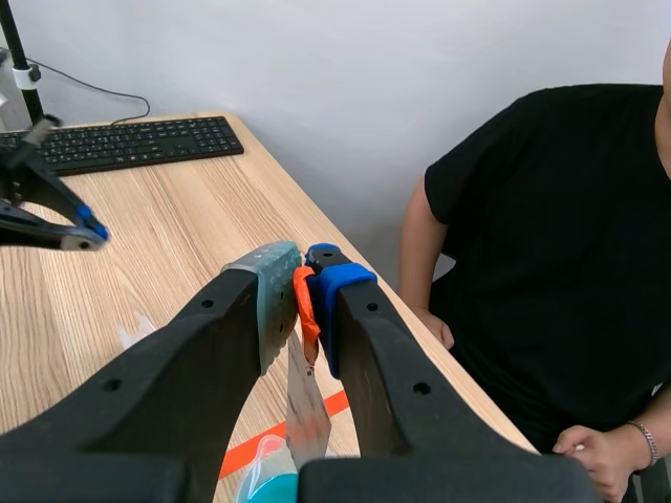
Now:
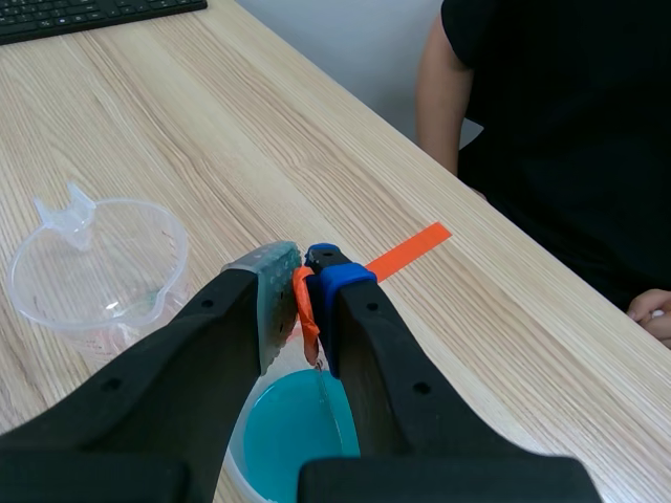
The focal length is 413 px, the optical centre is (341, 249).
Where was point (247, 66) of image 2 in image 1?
[269, 208]
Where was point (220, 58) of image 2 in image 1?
[249, 199]
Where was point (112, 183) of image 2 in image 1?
[158, 302]
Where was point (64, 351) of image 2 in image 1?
hidden
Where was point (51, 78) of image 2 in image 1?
[119, 205]
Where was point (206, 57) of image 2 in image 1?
[238, 197]
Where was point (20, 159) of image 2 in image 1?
[91, 274]
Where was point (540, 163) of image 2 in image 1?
[492, 309]
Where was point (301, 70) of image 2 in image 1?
[310, 216]
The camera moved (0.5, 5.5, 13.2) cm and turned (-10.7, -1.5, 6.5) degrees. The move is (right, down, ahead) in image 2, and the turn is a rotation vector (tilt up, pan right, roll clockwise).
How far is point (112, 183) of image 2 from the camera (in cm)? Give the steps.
In image 1: (158, 302)
Lens distortion: small
Without the rotation = (158, 302) rotated by (10.7, 1.5, -6.5) degrees = (175, 244)
Disparity in x = 175 - 112 = 63 px
Pixels from centre = 175 - 341 = -166 px
Depth = (focal length * move right - pixels from centre * move ahead) / disparity = (413 * 0.5 - (-166) * 13.2) / 63 = (206.5 - (-2191.2)) / 63 = 2397.7 / 63 = 38.1 cm
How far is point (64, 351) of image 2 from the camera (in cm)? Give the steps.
In image 1: hidden, so can't triangulate
Depth by eye ~ 28.3 cm
